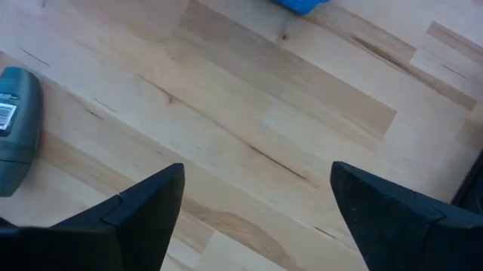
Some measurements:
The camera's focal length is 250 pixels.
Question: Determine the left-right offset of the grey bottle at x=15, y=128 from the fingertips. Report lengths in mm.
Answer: 202 mm left

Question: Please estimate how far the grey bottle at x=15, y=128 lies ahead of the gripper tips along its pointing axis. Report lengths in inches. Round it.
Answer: roughly 4 in

